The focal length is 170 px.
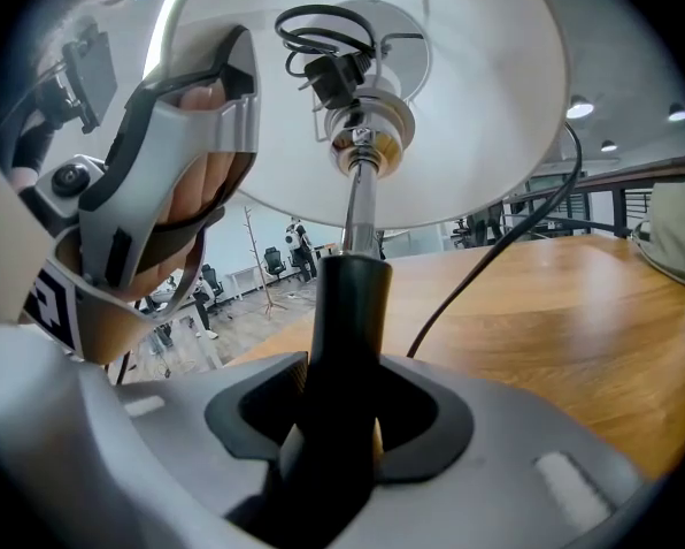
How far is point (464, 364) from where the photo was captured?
0.519 ft

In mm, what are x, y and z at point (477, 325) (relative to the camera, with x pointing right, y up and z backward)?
(192, -74, -209)

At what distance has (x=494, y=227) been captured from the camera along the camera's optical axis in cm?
204.3

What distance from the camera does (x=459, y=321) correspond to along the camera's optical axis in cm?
23.2

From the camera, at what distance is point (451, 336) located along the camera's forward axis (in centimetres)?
20.9

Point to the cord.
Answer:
[502,244]

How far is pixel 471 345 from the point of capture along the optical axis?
0.588 ft

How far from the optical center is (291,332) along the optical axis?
329mm

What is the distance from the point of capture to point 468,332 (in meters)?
0.20

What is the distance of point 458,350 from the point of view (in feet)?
0.60

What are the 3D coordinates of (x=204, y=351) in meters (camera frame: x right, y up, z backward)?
(-1.737, -0.990, -1.760)
